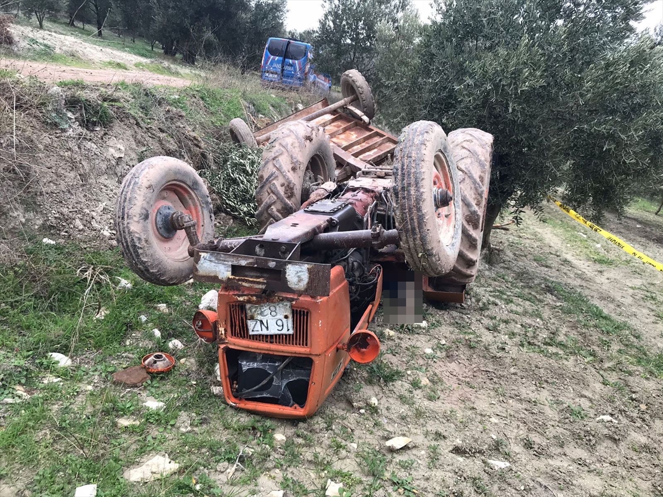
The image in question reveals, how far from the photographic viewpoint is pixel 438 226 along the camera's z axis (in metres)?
3.17

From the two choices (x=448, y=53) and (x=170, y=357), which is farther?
(x=448, y=53)

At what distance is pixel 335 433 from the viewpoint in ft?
9.78

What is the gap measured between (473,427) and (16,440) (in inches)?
109

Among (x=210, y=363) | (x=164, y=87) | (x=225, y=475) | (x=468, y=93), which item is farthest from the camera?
(x=164, y=87)

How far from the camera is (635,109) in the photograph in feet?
18.5

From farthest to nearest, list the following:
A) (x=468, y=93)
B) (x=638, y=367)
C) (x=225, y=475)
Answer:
(x=468, y=93)
(x=638, y=367)
(x=225, y=475)

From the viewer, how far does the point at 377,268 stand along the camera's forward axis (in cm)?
380

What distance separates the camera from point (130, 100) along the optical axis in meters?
6.09

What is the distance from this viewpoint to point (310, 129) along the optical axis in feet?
16.2

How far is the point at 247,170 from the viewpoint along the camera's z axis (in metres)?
6.32

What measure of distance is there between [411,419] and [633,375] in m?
2.50

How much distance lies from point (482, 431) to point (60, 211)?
4.22 m

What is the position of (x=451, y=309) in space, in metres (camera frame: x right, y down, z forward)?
(1.31, 0.67, 5.15)

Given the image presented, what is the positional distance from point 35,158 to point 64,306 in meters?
1.66

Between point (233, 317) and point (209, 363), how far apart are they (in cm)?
74

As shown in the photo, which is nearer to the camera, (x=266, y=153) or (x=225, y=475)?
(x=225, y=475)

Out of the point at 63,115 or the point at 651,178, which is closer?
the point at 63,115

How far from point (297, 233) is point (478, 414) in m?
1.86

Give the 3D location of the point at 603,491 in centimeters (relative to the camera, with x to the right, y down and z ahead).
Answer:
(163, 146, 282)

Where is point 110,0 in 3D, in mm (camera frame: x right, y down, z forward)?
(-8944, -10063, 19109)

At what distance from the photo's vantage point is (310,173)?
5.24 meters

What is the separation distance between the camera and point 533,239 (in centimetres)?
902
